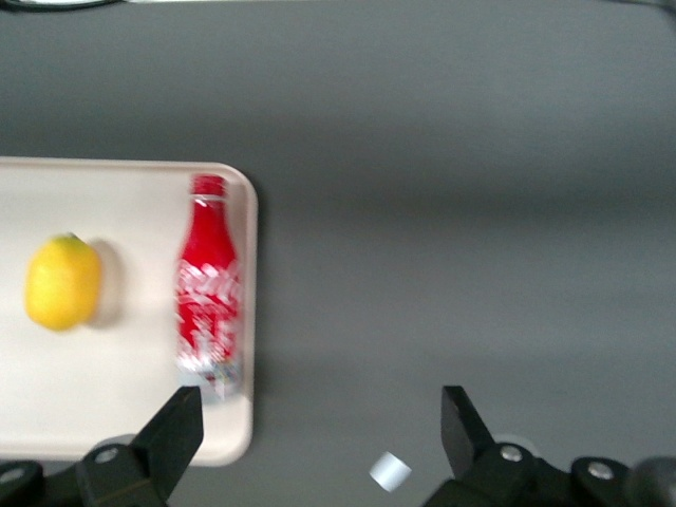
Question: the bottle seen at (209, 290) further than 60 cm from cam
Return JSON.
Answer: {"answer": false}

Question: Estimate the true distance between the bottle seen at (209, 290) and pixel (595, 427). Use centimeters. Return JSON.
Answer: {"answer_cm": 36.6}

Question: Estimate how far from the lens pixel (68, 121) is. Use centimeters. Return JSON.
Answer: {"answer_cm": 37.0}

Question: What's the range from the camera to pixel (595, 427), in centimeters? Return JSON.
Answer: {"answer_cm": 37.1}

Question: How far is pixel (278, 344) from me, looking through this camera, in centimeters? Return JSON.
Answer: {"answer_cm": 37.3}

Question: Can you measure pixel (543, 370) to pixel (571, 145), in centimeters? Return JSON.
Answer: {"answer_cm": 20.8}

